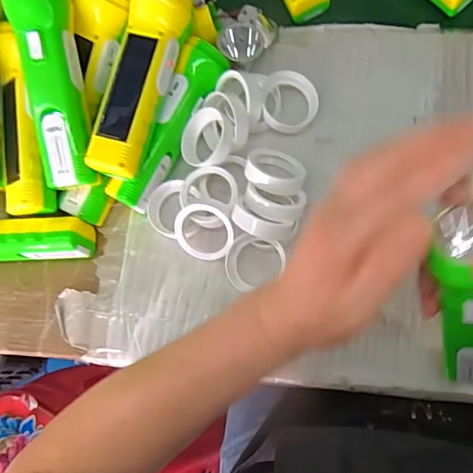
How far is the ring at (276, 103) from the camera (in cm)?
41.8
